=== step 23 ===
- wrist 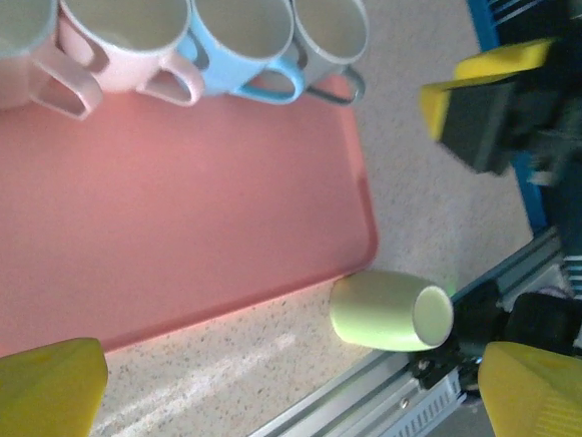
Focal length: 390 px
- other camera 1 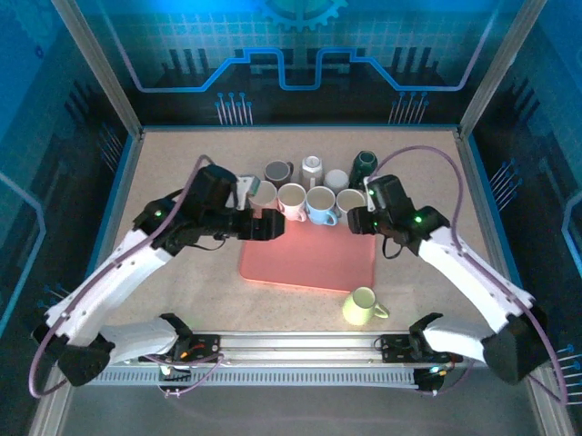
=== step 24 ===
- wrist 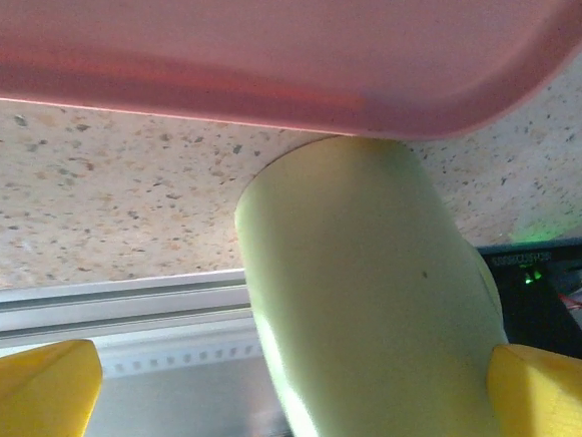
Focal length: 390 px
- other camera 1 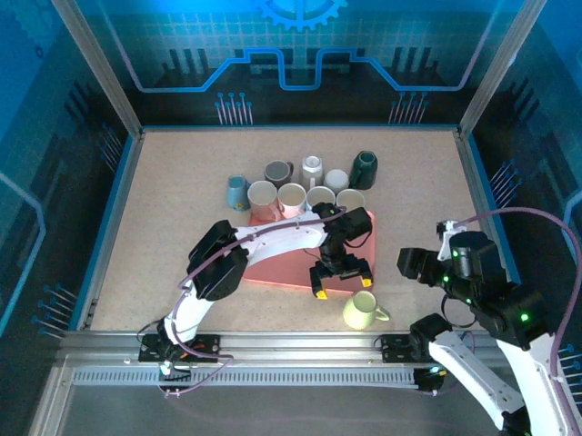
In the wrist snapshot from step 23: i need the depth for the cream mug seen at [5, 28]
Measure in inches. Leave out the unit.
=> 8
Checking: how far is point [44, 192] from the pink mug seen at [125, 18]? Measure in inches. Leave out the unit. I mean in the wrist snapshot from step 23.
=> 6
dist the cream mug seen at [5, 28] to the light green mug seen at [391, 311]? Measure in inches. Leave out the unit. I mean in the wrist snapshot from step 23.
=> 13
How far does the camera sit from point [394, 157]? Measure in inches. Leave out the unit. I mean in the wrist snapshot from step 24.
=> 5
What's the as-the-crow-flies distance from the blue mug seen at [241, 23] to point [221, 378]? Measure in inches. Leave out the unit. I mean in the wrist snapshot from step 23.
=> 12
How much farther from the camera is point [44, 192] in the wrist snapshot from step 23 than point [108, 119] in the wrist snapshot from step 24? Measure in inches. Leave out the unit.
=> 7
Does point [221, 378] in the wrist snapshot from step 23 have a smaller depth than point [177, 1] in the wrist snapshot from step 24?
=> No
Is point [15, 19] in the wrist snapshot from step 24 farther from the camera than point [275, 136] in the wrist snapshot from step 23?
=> No
